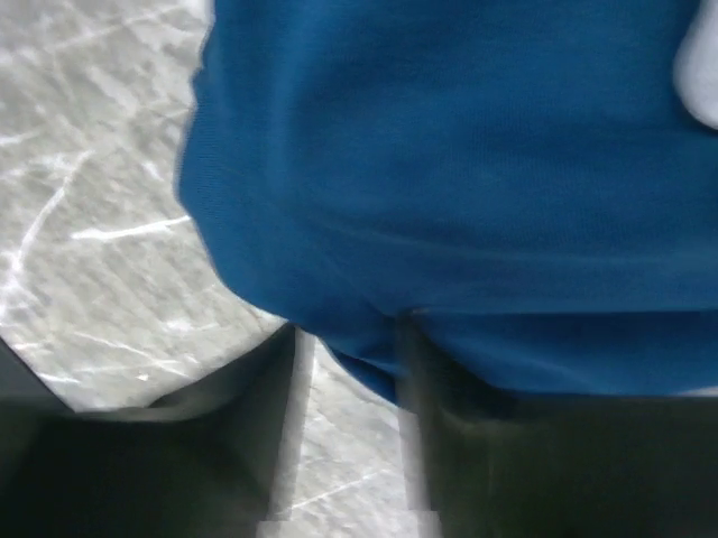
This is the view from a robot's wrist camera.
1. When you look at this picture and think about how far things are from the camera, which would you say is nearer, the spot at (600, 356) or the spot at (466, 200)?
spot at (466, 200)
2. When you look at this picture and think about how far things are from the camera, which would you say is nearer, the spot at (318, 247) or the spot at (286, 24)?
spot at (286, 24)
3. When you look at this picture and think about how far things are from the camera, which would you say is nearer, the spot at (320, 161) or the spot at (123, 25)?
spot at (320, 161)
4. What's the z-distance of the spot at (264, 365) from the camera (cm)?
9.6
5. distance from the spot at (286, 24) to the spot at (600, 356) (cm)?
12.1
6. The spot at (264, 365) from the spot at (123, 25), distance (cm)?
15.0
